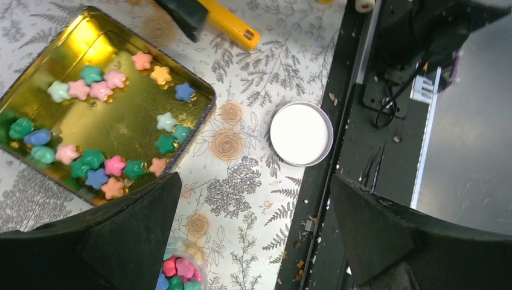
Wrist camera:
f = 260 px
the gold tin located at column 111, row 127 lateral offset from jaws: 0.174 m left
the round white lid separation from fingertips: 0.210 m
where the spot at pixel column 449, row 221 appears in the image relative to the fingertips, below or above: below
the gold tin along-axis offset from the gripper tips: 0.137 m
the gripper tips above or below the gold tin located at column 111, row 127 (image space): below
